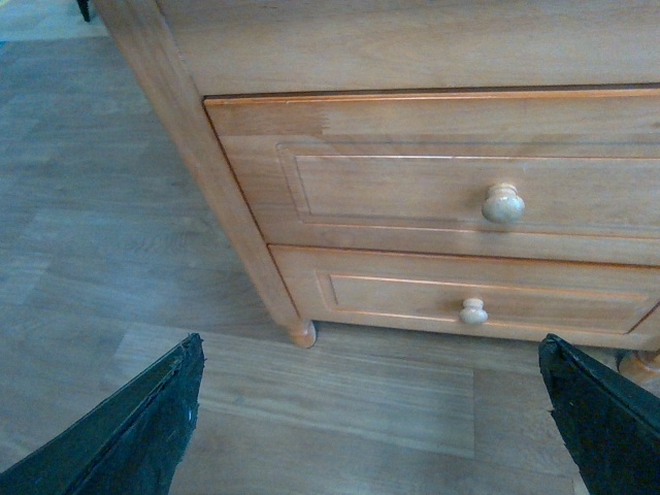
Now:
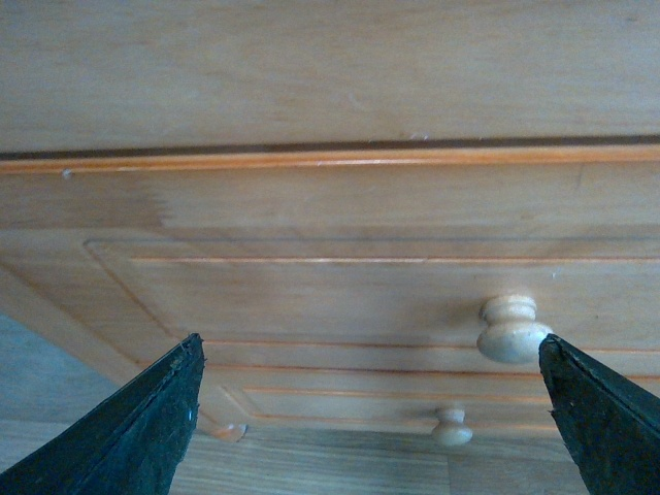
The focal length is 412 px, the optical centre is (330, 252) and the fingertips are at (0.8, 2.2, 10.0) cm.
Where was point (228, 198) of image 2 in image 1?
[358, 117]
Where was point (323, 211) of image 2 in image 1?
[403, 125]
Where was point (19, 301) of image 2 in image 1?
[220, 189]
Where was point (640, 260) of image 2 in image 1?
[569, 158]
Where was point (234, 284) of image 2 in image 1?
[348, 174]
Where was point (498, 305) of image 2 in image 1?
[494, 188]
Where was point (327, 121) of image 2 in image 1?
[409, 78]
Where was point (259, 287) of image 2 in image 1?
[361, 176]
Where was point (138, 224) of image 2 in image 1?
[309, 132]
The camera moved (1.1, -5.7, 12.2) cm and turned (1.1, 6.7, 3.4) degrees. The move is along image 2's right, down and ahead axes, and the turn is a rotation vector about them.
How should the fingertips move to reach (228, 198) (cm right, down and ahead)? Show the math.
Match in image 1: (358, 117)
Lens distortion: small
Corrected for the turn = (358, 117) rotated by (-1.1, -6.7, -3.4) degrees = (302, 126)
Parallax in x = 302 − 228 = 74 px
Pixels from centre = 302 − 330 = -28 px
Depth = (focal length × move right − pixels from centre × move ahead) ÷ parallax = (412 × 1.1 − (-28) × 12.2) ÷ 74 = (453.2 − (-341.6)) ÷ 74 = 794.8 ÷ 74 = 10.7 cm
Right of the camera = (x − centre x) × depth ÷ focal length = (228 − 330) × 10.7 ÷ 412 = -2.6 cm
Down from the camera = (y − centre y) × depth ÷ focal length = (198 − 252) × 10.7 ÷ 412 = -1.4 cm
Offset = (right, down, depth) − fingertips = (-2.6, -1.4, 10.7) − (0.8, 2.2, 10.0) = (-3.4, -3.6, 0.7) cm
Would closing now pinch that exact spot? no
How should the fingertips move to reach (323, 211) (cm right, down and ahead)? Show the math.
Match in image 1: (403, 125)
Lens distortion: small
Corrected for the turn = (403, 125) rotated by (-1.1, -6.7, -3.4) degrees = (347, 133)
Parallax in y = 133 − 211 = -78 px
Pixels from centre = 133 − 252 = -119 px
Depth = (focal length × move down − pixels from centre × move ahead) ÷ parallax = (412 × (-5.7) − (-119) × 12.2) ÷ (-78) = (-2348.4 − (-1451.8)) ÷ (-78) = -896.6 ÷ (-78) = 11.5 cm
Right of the camera = (x − centre x) × depth ÷ focal length = (323 − 330) × 11.5 ÷ 412 = -0.2 cm
Down from the camera = (y − centre y) × depth ÷ focal length = (211 − 252) × 11.5 ÷ 412 = -1.1 cm
Offset = (right, down, depth) − fingertips = (-0.2, -1.1, 11.5) − (0.8, 2.2, 10.0) = (-1.0, -3.3, 1.5) cm
Would closing now pinch that exact spot? no
